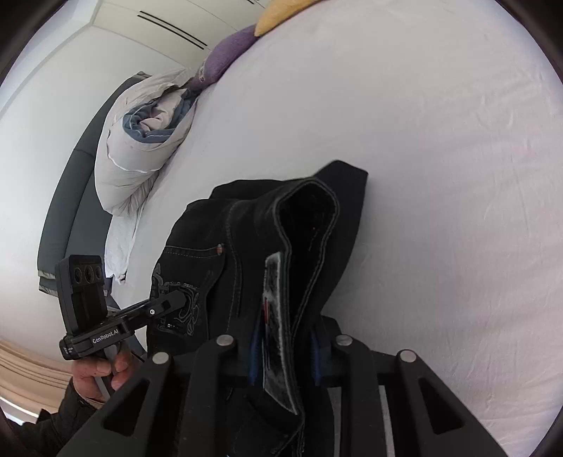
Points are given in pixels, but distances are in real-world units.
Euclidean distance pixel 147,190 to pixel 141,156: 9.5 inches
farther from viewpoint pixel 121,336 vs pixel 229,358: pixel 121,336
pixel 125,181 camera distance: 25.0 inches
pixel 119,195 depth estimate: 26.7 inches
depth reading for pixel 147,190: 30.5 inches
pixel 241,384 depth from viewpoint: 2.7 inches
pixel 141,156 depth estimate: 22.4 inches
